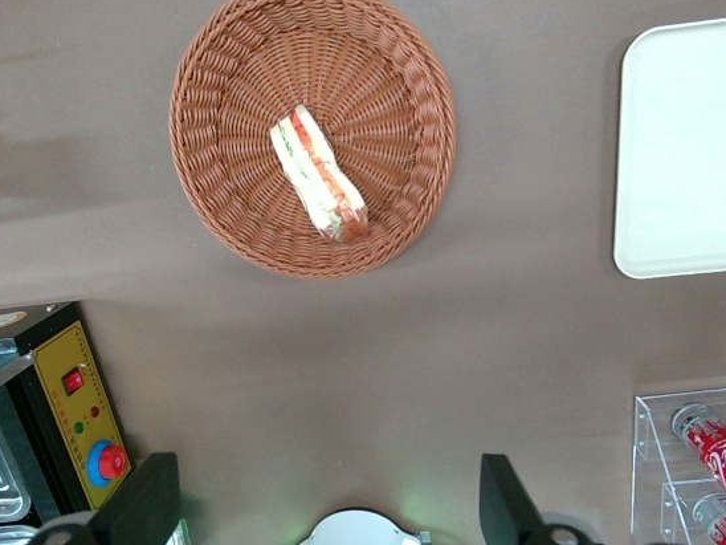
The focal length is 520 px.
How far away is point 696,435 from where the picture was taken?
60.6cm

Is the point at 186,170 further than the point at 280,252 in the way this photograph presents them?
No

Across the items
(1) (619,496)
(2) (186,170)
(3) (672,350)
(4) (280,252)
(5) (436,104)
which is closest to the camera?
(5) (436,104)

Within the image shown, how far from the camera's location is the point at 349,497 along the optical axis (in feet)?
2.406

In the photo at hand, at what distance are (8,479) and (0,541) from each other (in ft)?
0.332

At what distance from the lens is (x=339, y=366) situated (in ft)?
2.187

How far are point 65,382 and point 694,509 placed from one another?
30.49 inches

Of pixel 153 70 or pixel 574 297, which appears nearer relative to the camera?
pixel 153 70

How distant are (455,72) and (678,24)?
22.6 cm

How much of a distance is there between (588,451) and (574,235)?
30.5 cm

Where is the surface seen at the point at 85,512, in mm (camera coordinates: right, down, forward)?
(-340, 294, 617)

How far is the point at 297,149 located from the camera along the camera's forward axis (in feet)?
1.725

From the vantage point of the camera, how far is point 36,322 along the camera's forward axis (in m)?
0.585

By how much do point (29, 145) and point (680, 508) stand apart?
3.043ft

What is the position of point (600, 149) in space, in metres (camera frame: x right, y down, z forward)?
(0.261, -0.135, 0.563)

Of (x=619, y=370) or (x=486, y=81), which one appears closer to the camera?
(x=486, y=81)

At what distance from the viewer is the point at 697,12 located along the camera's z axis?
0.519 meters

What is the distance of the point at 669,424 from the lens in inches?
25.82

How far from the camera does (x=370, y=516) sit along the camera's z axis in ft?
2.297

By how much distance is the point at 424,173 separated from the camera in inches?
21.87

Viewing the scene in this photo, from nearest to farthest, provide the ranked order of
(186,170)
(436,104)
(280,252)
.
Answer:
(436,104) → (186,170) → (280,252)

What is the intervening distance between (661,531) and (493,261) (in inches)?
18.95

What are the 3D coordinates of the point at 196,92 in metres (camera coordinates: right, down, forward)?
(-0.172, -0.186, 0.542)
